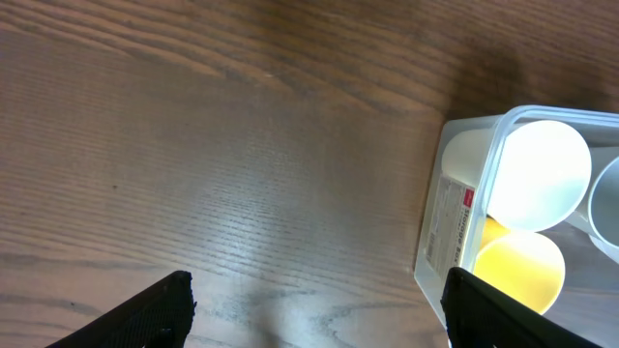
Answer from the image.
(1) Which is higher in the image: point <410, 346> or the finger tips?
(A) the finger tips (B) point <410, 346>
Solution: A
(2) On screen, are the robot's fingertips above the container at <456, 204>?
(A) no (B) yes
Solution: A
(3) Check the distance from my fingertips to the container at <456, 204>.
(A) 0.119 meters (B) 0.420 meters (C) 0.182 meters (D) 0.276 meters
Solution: C
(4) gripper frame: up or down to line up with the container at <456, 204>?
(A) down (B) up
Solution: A
